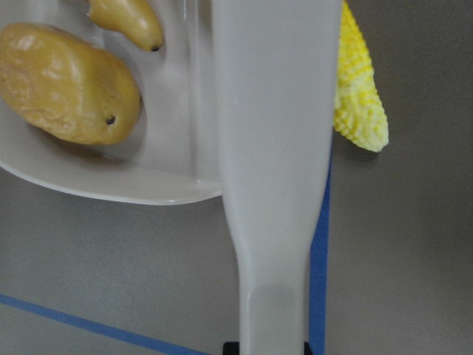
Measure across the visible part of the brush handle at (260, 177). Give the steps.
Real size ≈ 3.2 cm
Endpoints: (222, 177), (326, 177)
Size in pixels = 326 - 222 = 104 px
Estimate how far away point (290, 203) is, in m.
0.101
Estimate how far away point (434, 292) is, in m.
0.179
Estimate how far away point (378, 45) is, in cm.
16.8
